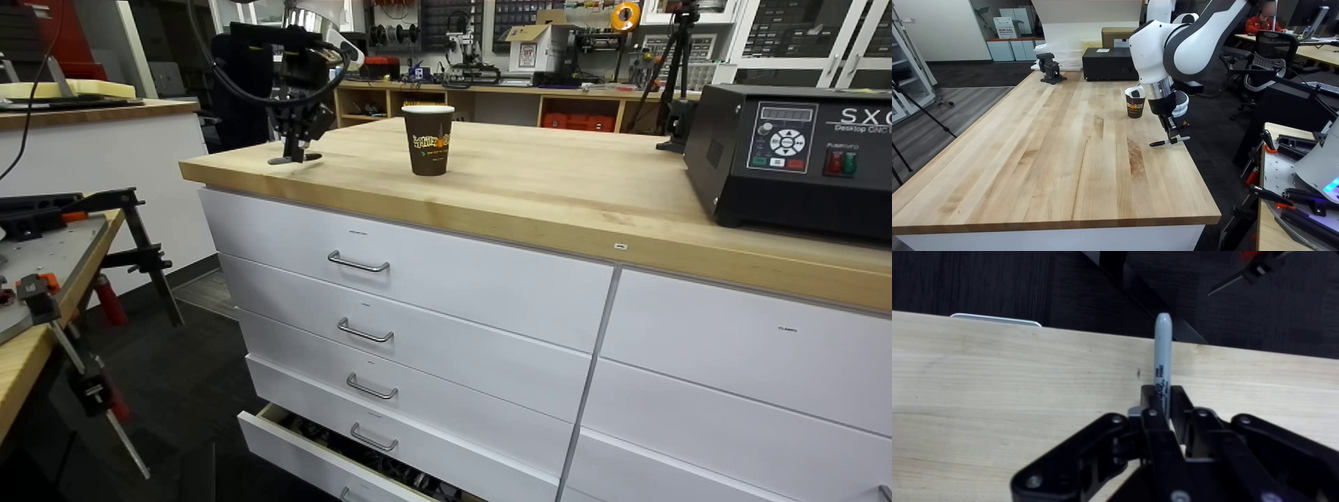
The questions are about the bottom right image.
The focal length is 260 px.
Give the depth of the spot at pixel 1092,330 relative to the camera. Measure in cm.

Looks like 104.4 centimeters.

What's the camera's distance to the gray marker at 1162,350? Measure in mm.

Roughly 167 millimeters from the viewpoint.

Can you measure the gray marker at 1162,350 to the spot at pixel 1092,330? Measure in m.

Approximately 0.903 meters.

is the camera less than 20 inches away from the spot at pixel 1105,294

No

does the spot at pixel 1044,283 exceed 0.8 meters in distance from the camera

Yes

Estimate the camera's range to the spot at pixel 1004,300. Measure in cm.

About 101.0 centimeters.

